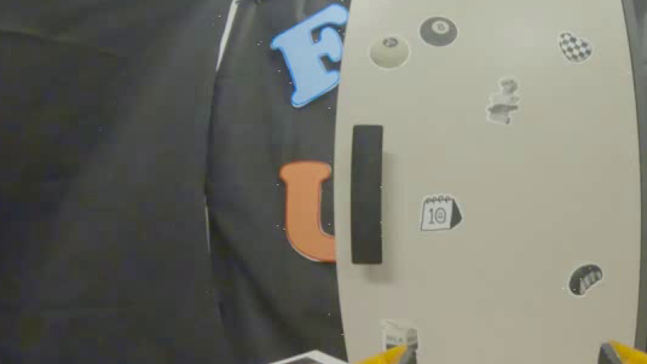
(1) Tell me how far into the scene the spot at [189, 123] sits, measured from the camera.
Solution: About 122.5 cm.
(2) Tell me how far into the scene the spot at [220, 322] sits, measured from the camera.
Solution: About 120.9 cm.
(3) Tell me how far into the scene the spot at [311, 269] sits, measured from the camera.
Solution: About 116.7 cm.
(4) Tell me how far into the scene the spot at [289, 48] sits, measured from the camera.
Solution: About 132.0 cm.
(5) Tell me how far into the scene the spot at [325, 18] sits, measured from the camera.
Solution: About 126.5 cm.
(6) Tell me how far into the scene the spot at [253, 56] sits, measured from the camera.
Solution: About 137.8 cm.
